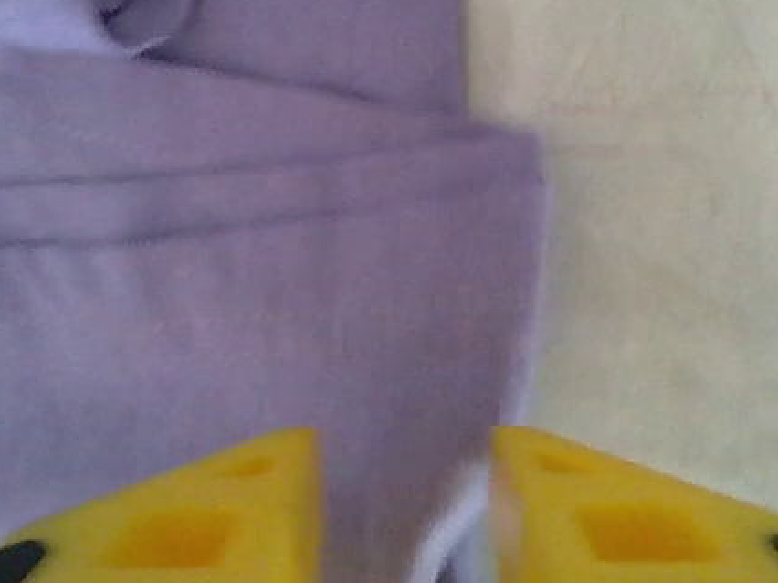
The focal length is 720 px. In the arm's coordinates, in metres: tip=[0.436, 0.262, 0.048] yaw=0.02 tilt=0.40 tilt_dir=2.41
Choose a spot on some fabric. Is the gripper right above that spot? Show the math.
Fabric: at (167, 200)
Going straight down, the gripper lands at: (462, 354)
Gap right in the image: about -0.057 m
Gap up in the image: about 0.025 m
Image right, in the arm's axes = (cos(yaw), sin(yaw)) = (cos(0.02), sin(0.02)) = (1.000, 0.020)
Image up, in the arm's axes = (-sin(yaw), cos(yaw)) = (-0.020, 1.000)
Move = gap right * image right + gap up * image up = -0.057 * (1.000, 0.020) + 0.025 * (-0.020, 1.000) = (-0.058, 0.024) m
Target = tip + move = (0.436, 0.262) + (-0.058, 0.024) = (0.378, 0.286) m
Length of the move = sqrt((-0.058)^2 + 0.024^2) = 0.063 m
Lined up (within 0.02 m)? 0.063 >= 0.02, so no
